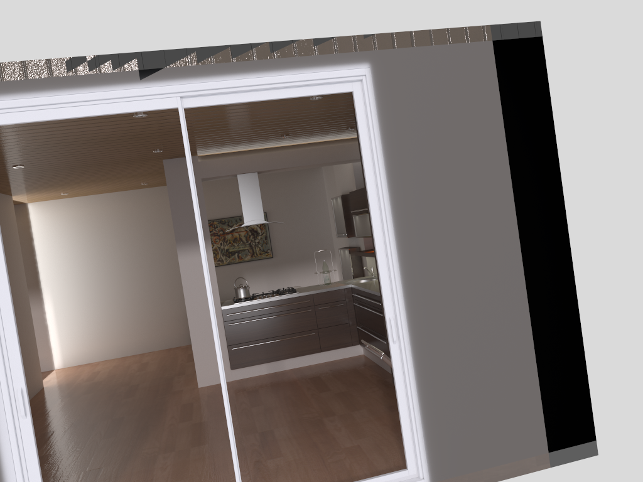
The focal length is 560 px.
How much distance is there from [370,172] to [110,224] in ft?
22.3

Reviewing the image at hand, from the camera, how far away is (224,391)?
3.24 m

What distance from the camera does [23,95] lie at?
2985mm

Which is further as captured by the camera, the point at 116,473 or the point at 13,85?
the point at 116,473

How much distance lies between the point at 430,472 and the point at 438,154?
199 centimetres

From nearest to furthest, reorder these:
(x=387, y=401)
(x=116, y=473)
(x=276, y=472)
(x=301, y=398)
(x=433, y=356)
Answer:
1. (x=433, y=356)
2. (x=276, y=472)
3. (x=116, y=473)
4. (x=387, y=401)
5. (x=301, y=398)

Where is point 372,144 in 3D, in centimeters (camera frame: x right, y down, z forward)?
(31, -59, 342)

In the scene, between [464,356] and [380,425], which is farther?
[380,425]

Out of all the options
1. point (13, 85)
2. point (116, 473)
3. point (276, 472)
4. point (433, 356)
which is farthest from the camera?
point (116, 473)

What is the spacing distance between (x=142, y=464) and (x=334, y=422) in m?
1.60

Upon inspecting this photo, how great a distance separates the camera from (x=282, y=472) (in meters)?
3.94

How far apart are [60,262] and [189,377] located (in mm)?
3423

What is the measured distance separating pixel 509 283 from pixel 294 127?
288 centimetres

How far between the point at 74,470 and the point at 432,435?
9.82 ft

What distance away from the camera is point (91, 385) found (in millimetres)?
7495

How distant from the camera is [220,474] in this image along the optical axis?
406 cm

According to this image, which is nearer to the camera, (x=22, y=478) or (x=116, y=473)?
(x=22, y=478)

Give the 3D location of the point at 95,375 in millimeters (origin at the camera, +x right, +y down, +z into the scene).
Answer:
(-3276, 1949, 8058)

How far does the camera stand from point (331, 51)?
11.0 feet

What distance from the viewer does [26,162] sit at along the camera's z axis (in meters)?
5.39

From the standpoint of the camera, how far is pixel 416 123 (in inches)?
136

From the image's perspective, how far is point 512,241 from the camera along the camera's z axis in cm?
359

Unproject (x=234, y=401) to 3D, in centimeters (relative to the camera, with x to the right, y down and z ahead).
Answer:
(-90, 167, 578)
